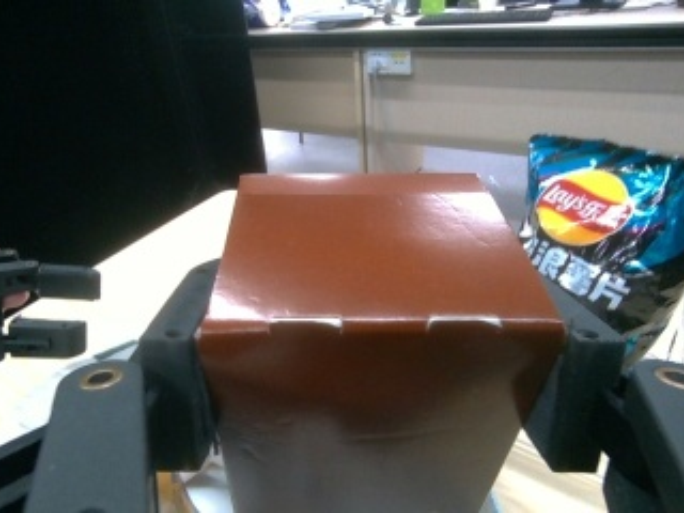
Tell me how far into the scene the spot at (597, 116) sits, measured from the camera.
1.5 meters

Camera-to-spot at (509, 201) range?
2.1 meters

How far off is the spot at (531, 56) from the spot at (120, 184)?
1.4 meters

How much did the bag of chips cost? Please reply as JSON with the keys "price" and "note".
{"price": null, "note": "The photo doesn't show what the chips cost, so I can't tell."}

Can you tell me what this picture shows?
A close-up view from a gripper shows its dark jaws on either side of a glossy reddish-brown box, with a Lay's chip bag to the right and a desk in the background.

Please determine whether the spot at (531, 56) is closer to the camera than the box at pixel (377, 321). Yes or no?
no

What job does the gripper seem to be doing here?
Gripping a box

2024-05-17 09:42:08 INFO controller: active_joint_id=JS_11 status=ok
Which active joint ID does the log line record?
The log line records the active joint ID as JS_11.

